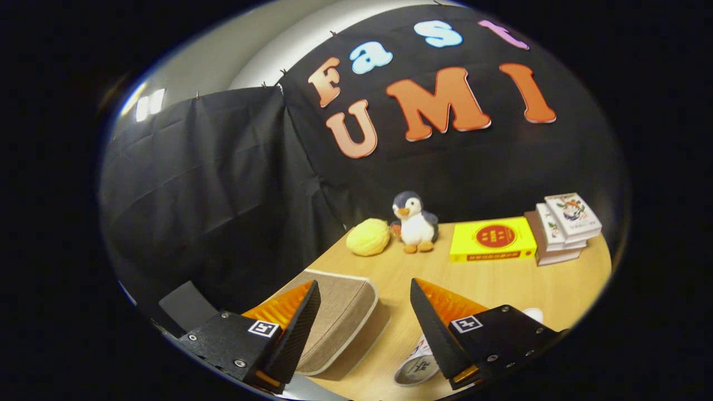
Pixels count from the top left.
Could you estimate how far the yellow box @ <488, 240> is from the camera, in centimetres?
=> 44.9
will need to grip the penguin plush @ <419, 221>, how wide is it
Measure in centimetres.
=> 12.3
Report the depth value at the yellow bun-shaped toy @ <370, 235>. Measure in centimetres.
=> 64.0
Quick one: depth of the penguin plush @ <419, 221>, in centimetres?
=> 58.3
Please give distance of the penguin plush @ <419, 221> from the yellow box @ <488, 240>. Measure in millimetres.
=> 241
